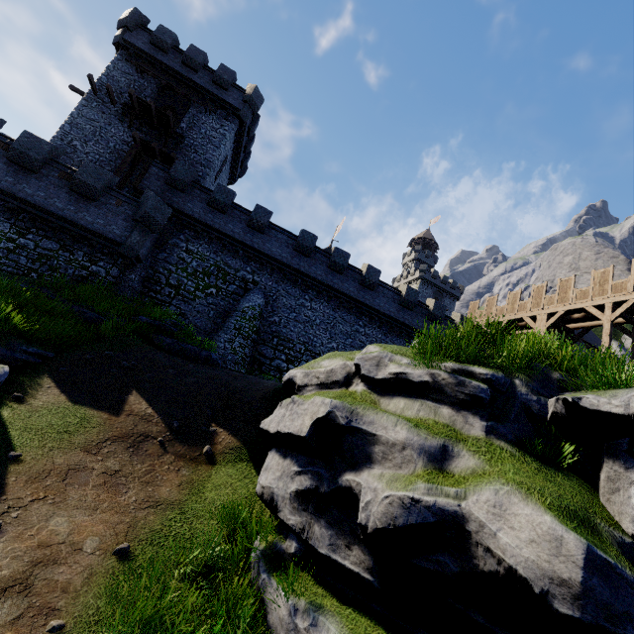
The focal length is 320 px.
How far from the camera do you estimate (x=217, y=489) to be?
8664 millimetres

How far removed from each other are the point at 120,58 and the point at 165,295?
1944cm

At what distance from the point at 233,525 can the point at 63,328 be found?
31.5 feet

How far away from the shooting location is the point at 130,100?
74.3 ft

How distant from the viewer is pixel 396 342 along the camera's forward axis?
88.2 feet

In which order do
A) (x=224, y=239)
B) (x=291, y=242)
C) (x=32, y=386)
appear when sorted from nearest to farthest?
1. (x=32, y=386)
2. (x=224, y=239)
3. (x=291, y=242)

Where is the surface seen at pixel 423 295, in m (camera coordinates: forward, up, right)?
(64.94, 4.36, 21.81)

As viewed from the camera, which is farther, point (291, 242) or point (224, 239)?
point (291, 242)

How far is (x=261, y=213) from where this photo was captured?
76.8 feet

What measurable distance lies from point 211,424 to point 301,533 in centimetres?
590

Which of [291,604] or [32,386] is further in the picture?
[32,386]

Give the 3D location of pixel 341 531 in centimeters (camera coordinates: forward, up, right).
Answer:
(566, -383, 43)

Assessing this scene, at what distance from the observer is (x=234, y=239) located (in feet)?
75.4

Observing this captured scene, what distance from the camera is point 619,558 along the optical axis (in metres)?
3.78

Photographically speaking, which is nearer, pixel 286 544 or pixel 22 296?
pixel 286 544

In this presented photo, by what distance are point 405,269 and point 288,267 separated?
60.8 m

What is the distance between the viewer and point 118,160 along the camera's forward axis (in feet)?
76.2

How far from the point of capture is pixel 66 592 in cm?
489

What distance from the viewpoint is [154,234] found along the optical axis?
20047mm

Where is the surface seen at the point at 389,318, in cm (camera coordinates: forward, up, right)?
(2655, -12, 610)

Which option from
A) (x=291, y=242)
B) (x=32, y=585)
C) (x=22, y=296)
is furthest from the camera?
(x=291, y=242)

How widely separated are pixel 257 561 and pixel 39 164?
21.4 m

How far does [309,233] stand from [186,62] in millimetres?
17111
